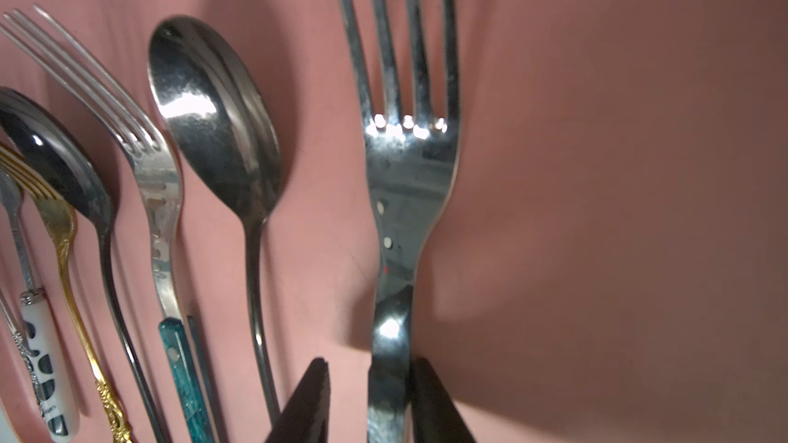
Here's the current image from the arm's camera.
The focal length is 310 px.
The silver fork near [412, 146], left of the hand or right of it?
Hmm, right.
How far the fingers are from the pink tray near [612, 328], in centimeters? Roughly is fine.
Something like 6 cm.
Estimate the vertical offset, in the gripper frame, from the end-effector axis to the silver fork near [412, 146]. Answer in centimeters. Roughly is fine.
Shift 6 cm up.
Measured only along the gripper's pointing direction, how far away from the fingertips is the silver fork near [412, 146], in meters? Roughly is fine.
0.01 m in the pointing direction.
